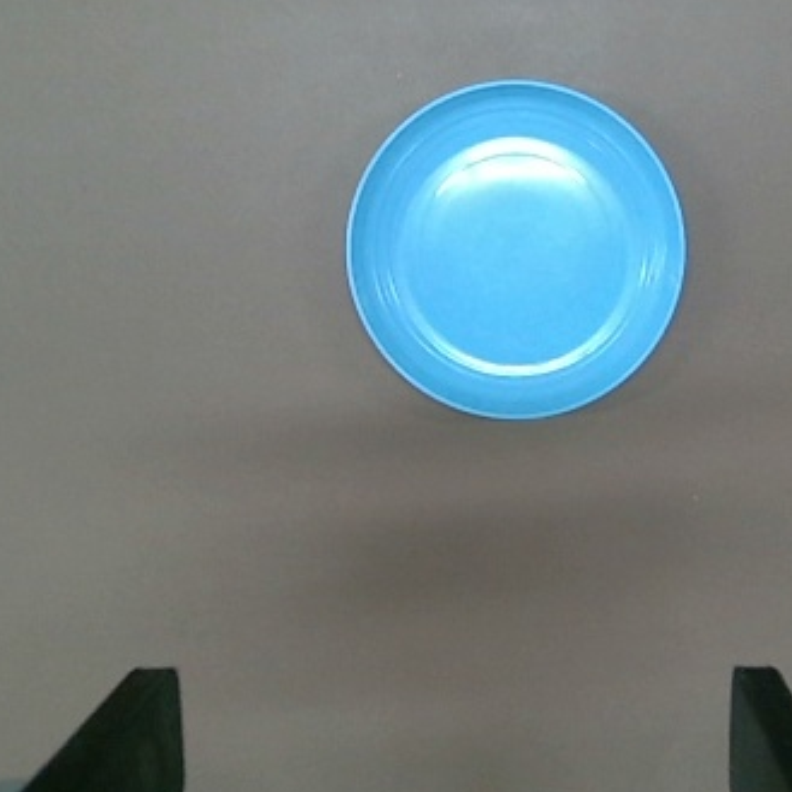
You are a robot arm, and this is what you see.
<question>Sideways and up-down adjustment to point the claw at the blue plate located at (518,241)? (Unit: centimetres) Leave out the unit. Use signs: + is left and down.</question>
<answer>[-1.0, -8.3]</answer>
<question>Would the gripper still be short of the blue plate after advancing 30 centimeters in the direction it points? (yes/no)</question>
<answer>Yes.</answer>
